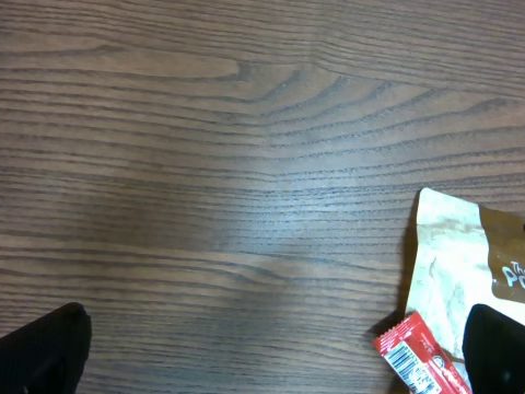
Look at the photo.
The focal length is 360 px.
### Fingertips to the red wrapper: how far? No need to be exact. Don't use digits.
Fifteen centimetres.

